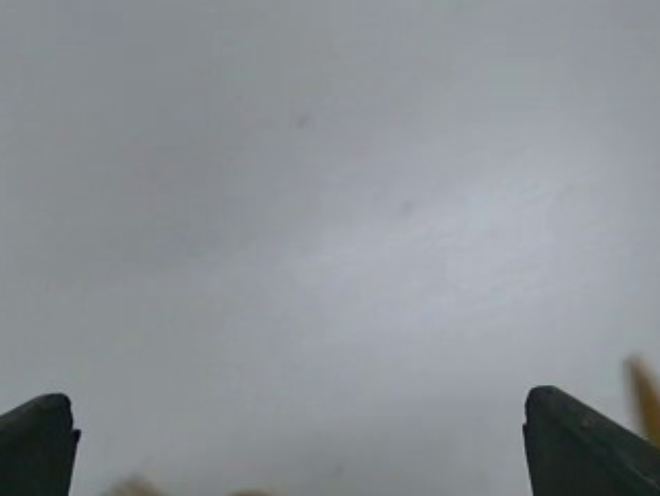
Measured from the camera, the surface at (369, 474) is 14.3 inches away.
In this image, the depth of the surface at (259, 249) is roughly 15.1 inches.
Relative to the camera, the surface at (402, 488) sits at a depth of 14.2 inches.
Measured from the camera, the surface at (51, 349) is 14.8 inches away.
